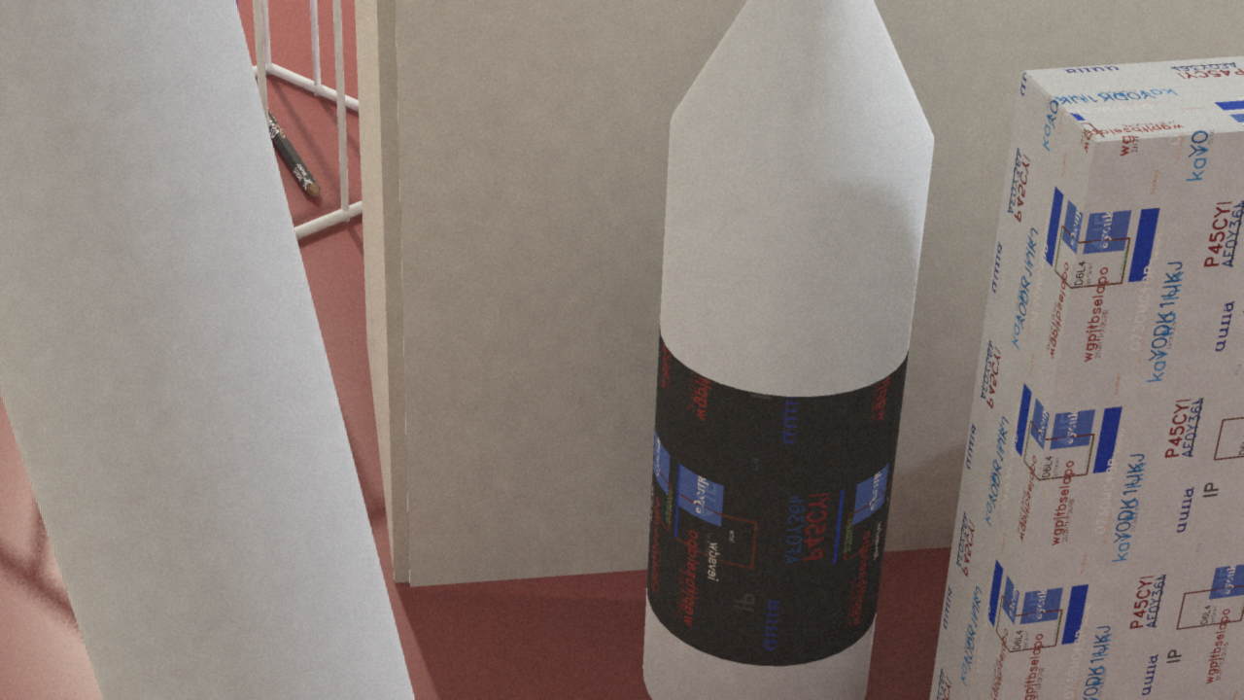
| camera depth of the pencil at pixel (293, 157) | 1157 millimeters |
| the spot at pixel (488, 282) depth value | 754 millimeters |
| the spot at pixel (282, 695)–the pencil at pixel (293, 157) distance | 788 millimeters |
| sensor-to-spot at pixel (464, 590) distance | 819 millimeters |
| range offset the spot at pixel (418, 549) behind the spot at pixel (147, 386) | 443 millimeters |
